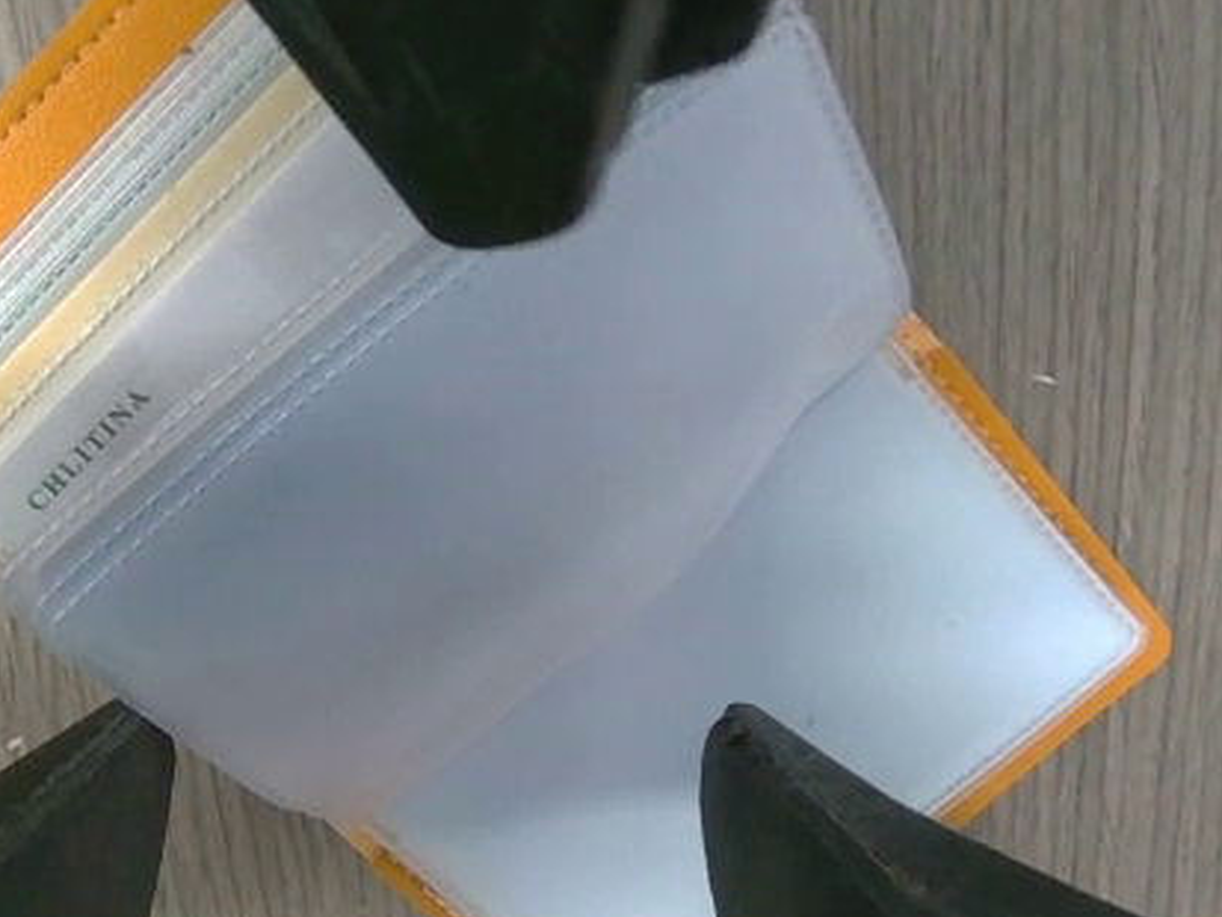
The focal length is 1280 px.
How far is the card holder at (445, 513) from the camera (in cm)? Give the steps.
True span: about 9.5 cm
Edges: (162, 724), (862, 164)
Span in the image = sqrt((862 - 162)^2 + (724 - 164)^2) = 896 px
Depth = focal length * true span / span in the image = 1280 * 9.5 / 896 = 13.6 cm
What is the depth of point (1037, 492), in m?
0.166
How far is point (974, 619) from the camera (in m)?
0.168
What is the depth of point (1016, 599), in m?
0.168
